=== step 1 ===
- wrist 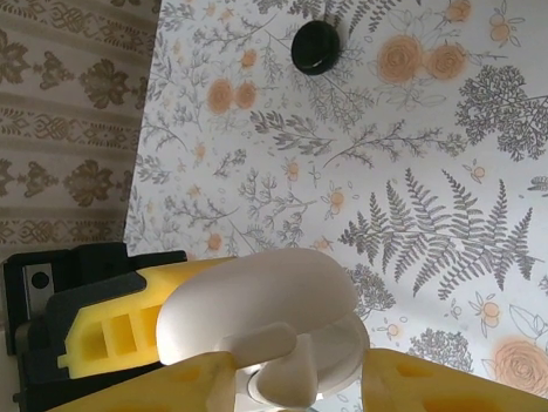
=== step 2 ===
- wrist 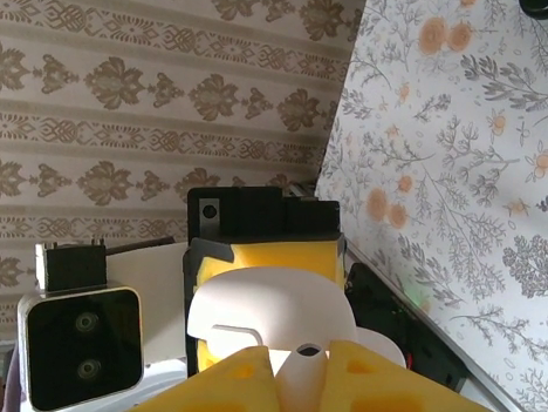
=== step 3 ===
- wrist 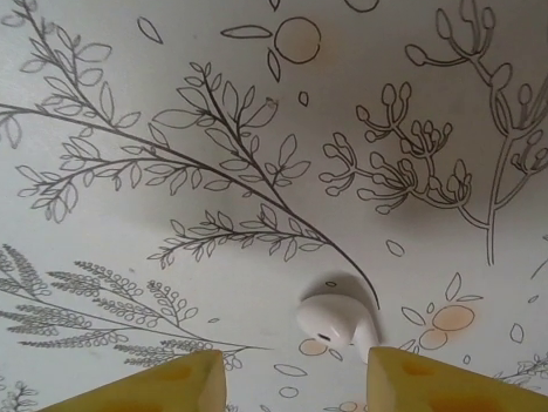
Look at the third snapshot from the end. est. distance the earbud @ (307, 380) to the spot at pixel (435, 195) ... 0.286m.
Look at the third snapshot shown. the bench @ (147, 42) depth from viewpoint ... 0.086m.
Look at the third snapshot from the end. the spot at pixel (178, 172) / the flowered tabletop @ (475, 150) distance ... 0.351m.
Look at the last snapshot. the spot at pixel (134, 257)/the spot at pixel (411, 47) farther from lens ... The spot at pixel (134, 257).
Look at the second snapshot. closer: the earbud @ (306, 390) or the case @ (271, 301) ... The earbud.
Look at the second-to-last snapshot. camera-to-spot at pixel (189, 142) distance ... 0.672m.
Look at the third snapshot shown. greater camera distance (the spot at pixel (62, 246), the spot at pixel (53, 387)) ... The spot at pixel (53, 387).
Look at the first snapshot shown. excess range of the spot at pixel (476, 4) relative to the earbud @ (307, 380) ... 0.236m.
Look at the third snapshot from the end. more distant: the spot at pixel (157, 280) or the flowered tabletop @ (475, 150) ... The flowered tabletop @ (475, 150).
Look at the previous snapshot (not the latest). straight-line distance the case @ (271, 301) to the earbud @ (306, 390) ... 0.026m.
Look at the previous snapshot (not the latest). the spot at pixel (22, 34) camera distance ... 0.536m.
